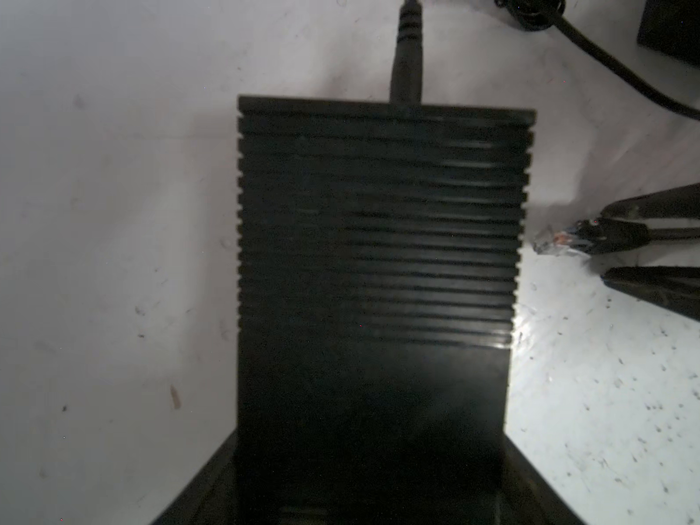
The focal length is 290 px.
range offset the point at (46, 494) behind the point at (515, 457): 4.2 cm
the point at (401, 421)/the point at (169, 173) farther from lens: The point at (169, 173)
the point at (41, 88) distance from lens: 11.1 cm
